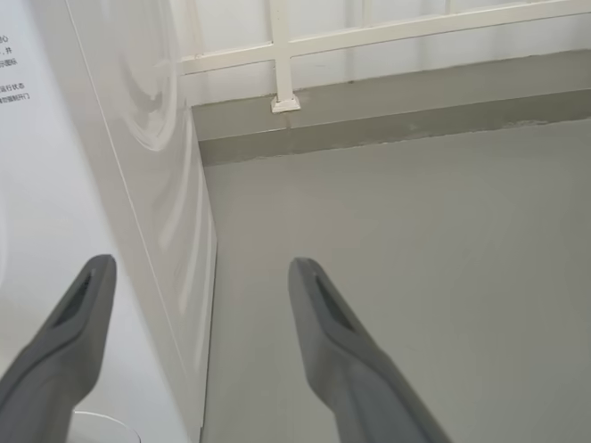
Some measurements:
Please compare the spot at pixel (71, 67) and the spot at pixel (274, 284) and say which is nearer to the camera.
The spot at pixel (71, 67) is in front.
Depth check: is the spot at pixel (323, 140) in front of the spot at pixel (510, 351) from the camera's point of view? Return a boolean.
false
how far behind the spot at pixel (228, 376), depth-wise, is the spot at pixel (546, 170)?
Roughly 321 millimeters farther from the camera.
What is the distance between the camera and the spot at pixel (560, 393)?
About 564 millimeters from the camera.
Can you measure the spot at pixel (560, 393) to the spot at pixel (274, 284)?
Just about 372 millimeters.
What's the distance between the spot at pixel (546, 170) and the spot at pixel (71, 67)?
Roughly 895 millimeters.
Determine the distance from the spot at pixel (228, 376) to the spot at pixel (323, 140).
Best guess: 610 millimeters.
